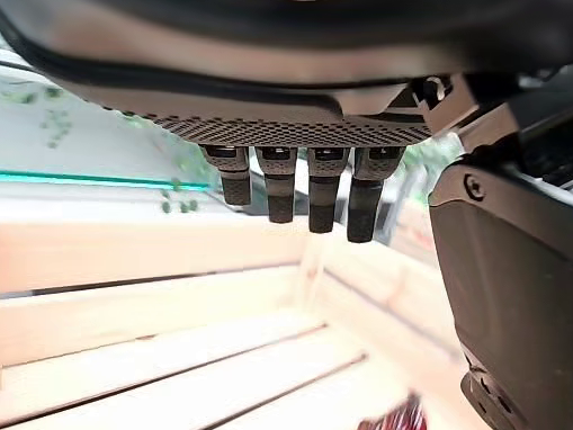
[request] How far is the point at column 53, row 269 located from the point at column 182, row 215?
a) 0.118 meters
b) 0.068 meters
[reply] a
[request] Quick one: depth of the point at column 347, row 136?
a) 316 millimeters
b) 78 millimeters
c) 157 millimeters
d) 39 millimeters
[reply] b
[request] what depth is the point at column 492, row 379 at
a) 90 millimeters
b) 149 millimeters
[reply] a
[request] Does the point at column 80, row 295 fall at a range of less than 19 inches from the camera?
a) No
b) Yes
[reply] b
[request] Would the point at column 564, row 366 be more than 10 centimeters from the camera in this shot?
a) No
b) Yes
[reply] a
